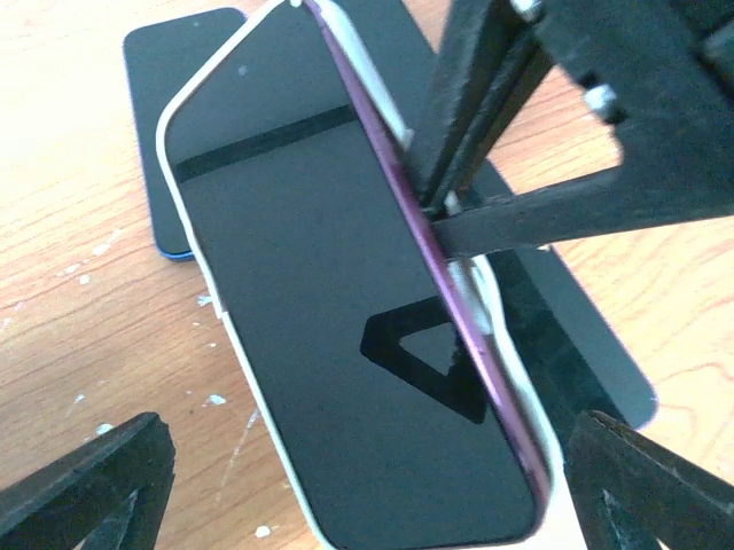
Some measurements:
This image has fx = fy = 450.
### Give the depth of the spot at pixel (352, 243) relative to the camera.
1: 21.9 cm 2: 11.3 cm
2

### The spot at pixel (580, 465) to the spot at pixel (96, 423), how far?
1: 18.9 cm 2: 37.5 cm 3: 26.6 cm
1

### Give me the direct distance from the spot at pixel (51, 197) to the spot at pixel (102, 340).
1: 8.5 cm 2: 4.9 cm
1

